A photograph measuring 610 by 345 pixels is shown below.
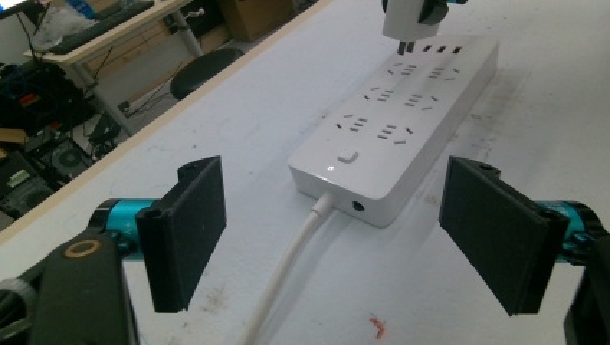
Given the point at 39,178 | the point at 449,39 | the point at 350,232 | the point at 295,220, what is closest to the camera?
the point at 350,232

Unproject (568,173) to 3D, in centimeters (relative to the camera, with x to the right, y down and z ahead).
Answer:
(17.0, 0.0, 20.0)

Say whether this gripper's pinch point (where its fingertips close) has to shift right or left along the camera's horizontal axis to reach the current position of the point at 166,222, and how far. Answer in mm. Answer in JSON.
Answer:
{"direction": "left", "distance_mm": 41}

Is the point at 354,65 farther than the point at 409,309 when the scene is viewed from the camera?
Yes

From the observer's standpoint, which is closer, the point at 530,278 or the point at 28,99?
the point at 530,278

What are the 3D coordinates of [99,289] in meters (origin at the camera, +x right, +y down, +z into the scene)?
(-0.035, 0.020, 0.052)

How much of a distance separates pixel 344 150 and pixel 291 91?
6.91 inches

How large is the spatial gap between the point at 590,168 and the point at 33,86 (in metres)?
2.676

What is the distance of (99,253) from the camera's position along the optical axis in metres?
0.061

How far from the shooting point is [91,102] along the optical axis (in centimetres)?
224.9

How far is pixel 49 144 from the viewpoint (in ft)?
4.295

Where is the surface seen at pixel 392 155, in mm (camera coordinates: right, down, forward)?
(59, -11, 213)

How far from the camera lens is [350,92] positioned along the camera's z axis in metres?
0.339

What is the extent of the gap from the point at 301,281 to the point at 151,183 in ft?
0.688

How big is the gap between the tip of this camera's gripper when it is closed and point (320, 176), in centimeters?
10.4

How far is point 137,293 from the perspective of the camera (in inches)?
8.98

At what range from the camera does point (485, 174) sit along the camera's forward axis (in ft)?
0.291

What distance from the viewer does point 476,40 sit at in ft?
0.938

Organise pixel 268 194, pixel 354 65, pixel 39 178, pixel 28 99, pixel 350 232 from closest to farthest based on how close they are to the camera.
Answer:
pixel 350 232 → pixel 268 194 → pixel 354 65 → pixel 39 178 → pixel 28 99

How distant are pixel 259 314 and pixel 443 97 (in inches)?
8.07

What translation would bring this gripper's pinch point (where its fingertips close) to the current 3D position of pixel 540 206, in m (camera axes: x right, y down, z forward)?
(0.046, 0.000, -0.041)

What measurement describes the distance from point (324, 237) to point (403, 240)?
0.053 m

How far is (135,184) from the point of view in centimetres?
33.1

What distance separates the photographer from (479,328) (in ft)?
0.507

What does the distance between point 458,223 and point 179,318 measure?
18.7 centimetres

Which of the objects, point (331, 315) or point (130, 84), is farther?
point (130, 84)

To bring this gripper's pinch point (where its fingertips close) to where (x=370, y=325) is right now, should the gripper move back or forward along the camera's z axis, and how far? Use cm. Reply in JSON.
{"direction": "forward", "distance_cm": 5.6}
